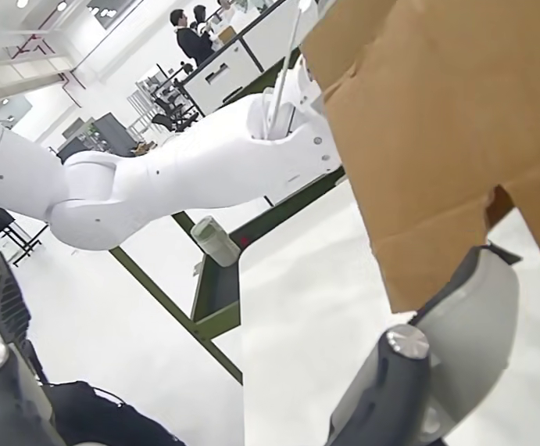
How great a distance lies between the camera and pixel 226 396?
1.292 metres

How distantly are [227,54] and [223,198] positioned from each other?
1454 millimetres

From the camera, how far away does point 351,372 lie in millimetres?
366

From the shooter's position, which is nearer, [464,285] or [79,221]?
[464,285]

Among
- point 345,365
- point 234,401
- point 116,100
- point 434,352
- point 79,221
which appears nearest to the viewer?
point 434,352

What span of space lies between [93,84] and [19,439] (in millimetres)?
6257

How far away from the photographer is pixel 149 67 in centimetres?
543.3

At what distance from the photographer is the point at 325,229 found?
0.572m

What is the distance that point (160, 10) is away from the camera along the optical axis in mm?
5643

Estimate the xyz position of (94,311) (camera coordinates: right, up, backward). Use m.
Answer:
(-1.283, -0.655, -2.498)

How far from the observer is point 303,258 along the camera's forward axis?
553 millimetres

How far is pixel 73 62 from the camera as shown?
17.559 feet

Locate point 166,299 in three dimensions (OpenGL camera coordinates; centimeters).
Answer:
(-23.6, -17.4, -79.3)

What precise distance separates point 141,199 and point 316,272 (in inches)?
9.69

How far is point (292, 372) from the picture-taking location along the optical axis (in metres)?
0.408

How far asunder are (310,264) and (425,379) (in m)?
0.454

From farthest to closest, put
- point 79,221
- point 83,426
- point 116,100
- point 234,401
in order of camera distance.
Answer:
point 116,100, point 234,401, point 83,426, point 79,221

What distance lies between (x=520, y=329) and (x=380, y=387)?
0.292 meters

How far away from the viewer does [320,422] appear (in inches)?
13.61

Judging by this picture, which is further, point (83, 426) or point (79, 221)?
point (83, 426)

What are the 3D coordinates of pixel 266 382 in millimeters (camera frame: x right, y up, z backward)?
(-8, -182, -419)

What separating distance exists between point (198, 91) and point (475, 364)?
1801 millimetres

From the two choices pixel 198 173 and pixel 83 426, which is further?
pixel 83 426
